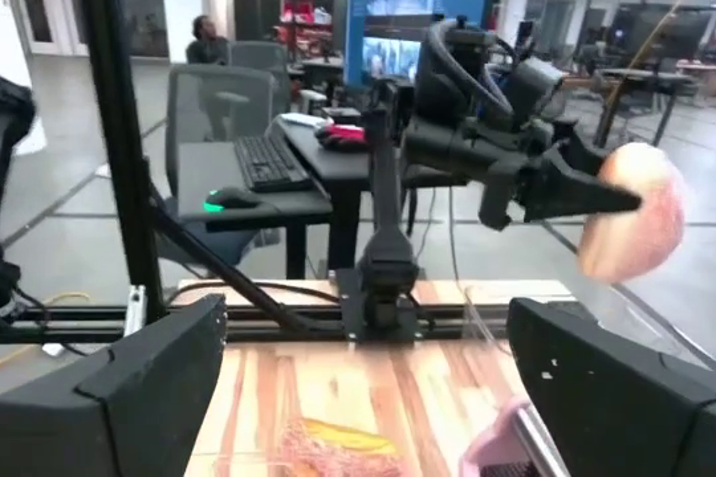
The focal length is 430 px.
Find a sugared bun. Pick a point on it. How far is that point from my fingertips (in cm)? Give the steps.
Where the fingertips would meet: pixel (370, 313), depth: about 10.9 cm
Sugared bun: pixel (630, 240), depth: about 34.0 cm
Forward = object depth - fingertip depth = 34.0 - 10.9 = 23.1 cm
Right of the fingertips: about 23.0 cm
Down from the fingertips: about -1.9 cm
Total distance = sqrt(forward^2 + right^2 + down^2) = sqrt(23.1^2 + 23.0^2 + (-1.9)^2) = 32.7 cm
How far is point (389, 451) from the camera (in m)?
0.50
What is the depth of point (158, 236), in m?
0.62
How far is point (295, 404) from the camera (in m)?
0.58
